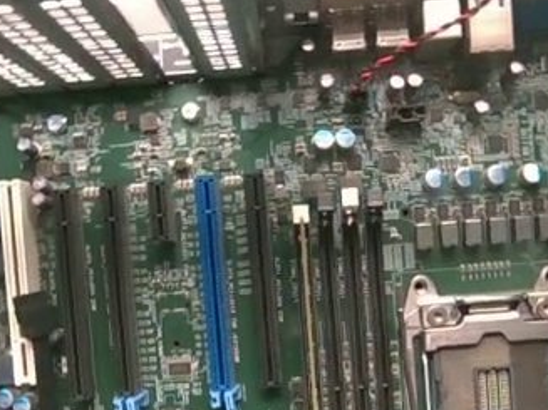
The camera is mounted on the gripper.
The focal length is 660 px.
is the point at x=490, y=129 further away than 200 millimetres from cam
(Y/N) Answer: Y
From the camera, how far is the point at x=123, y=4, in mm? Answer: 207 millimetres
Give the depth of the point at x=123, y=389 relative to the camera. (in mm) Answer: 274 millimetres
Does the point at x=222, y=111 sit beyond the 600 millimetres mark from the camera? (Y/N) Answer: N
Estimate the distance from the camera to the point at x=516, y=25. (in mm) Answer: 283 millimetres
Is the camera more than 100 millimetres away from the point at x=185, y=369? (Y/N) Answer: Y
